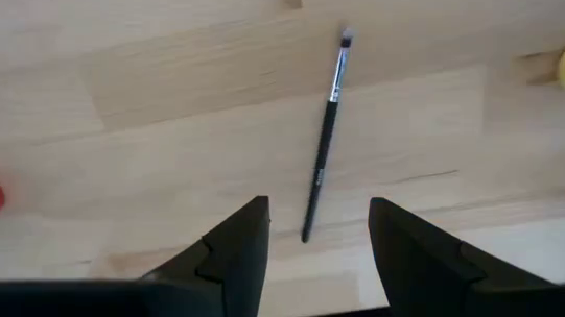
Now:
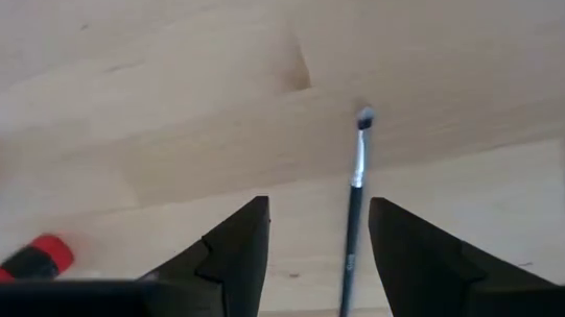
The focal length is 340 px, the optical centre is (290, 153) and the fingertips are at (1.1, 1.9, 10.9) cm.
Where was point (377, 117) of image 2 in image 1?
[356, 37]
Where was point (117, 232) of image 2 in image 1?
[68, 164]
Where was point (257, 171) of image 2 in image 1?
[238, 90]
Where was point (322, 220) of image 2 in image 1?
[296, 138]
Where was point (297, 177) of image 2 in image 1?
[276, 96]
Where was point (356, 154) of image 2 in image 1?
[334, 72]
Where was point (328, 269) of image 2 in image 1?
[295, 188]
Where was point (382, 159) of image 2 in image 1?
[354, 77]
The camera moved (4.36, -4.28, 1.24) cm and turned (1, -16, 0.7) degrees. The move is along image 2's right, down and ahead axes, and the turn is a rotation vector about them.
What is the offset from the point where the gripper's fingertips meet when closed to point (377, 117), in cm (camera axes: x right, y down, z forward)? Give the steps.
Same point in image 1: (356, 37)
Lens distortion: small
Corrected for the turn = (356, 37) rotated by (-1, 16, -0.7) degrees = (461, 31)
Disparity in y = 31 − 117 = -86 px
Pixels from centre = 31 − 153 = -122 px
Depth = (focal length × move down − pixels from centre × move ahead) ÷ disparity = (340 × (-4.28) − (-122) × 1.24) ÷ (-86) = (-1455.2 − (-151.28)) ÷ (-86) = -1303.92 ÷ (-86) = 15.2 cm
Right of the camera = (x − centre x) × depth ÷ focal length = (377 − 290) × 15.2 ÷ 340 = 3.9 cm
Down from the camera = (y − centre y) × depth ÷ focal length = (117 − 153) × 15.2 ÷ 340 = -1.6 cm
Offset = (right, down, depth) − fingertips = (3.9, -1.6, 15.2) − (1.1, 1.9, 10.9) = (2.8, -3.5, 4.3) cm
If I closed now, would that point be between the fingertips? no
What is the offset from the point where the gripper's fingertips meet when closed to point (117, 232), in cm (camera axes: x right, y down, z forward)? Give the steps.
Same point in image 1: (68, 164)
Lens distortion: small
Corrected for the turn = (68, 164) rotated by (-1, 16, -0.7) degrees = (185, 170)
Disparity in x = 185 − 117 = 68 px
Pixels from centre = 185 − 290 = -105 px
Depth = (focal length × move right − pixels from centre × move ahead) ÷ disparity = (340 × 4.36 − (-105) × 1.24) ÷ 68 = (1482.4 − (-130.2)) ÷ 68 = 1612.6 ÷ 68 = 23.7 cm
Right of the camera = (x − centre x) × depth ÷ focal length = (117 − 290) × 23.7 ÷ 340 = -12.1 cm
Down from the camera = (y − centre y) × depth ÷ focal length = (232 − 153) × 23.7 ÷ 340 = 5.5 cm
Offset = (right, down, depth) − fingertips = (-12.1, 5.5, 23.7) − (1.1, 1.9, 10.9) = (-13.2, 3.6, 12.8) cm
If I closed now, would that point be between the fingertips? no
